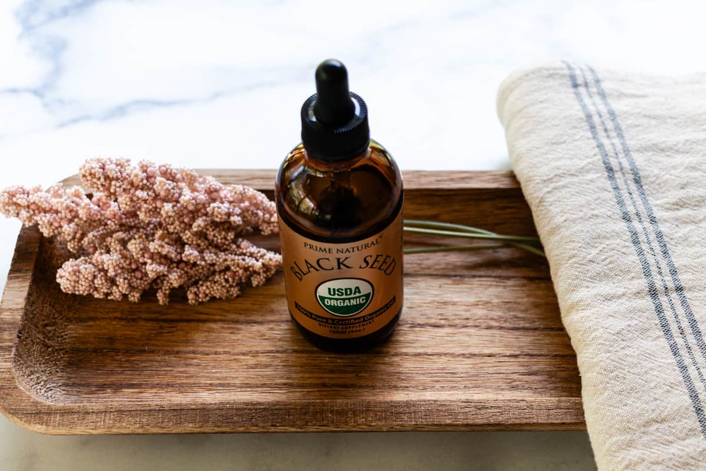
[request] i wonder if the black dropper cap at <334, 116> is wider than 3.8 centimeters
[reply] No.
[request] Width of the green stem at <473, 232> please.
[reply] Approx. 0.3 centimeters.
[request] Would a 2.3 centimeters slot accommodate the bottle label at <343, 281> widthwise?
[reply] No.
